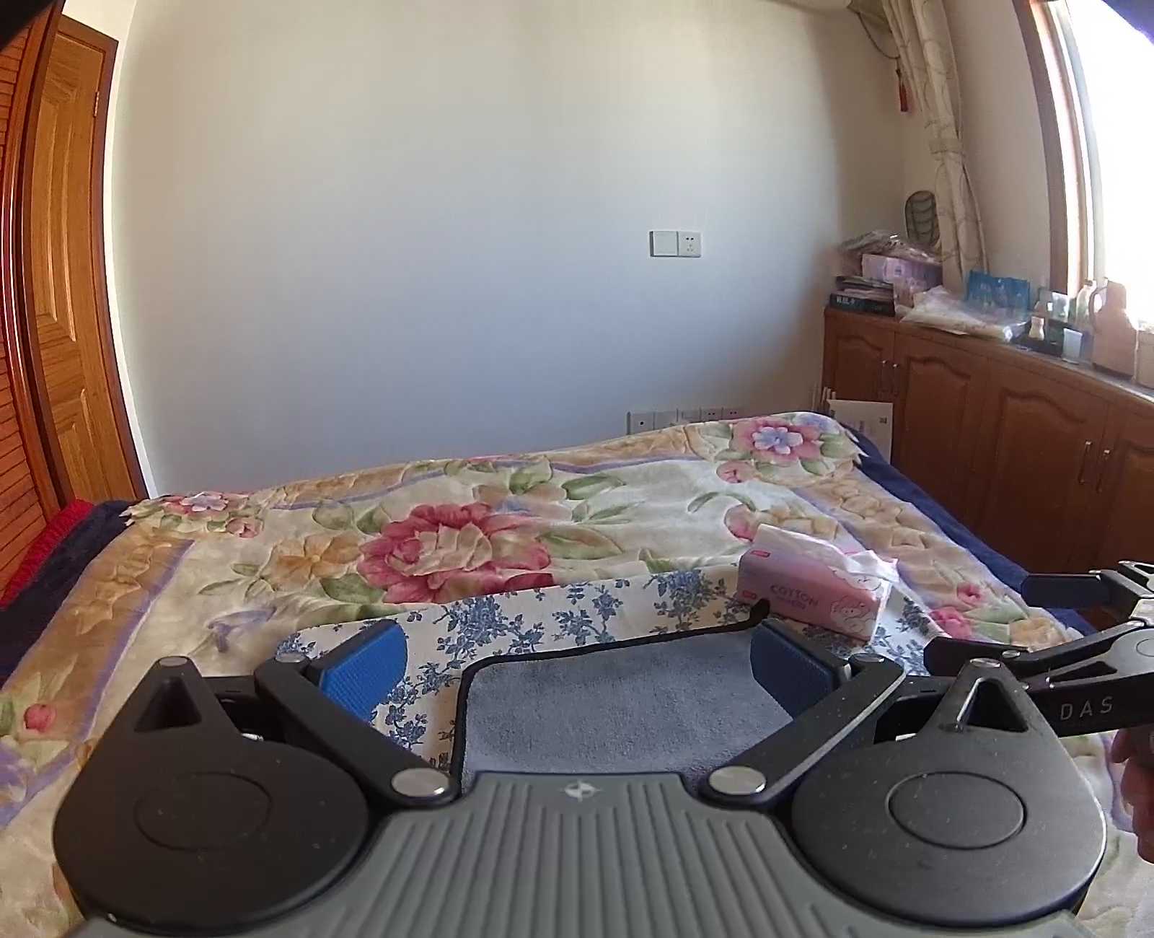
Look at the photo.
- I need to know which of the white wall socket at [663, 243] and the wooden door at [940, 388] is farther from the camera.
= white wall socket
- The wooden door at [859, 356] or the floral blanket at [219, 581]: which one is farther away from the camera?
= wooden door
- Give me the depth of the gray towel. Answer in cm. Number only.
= 41.0
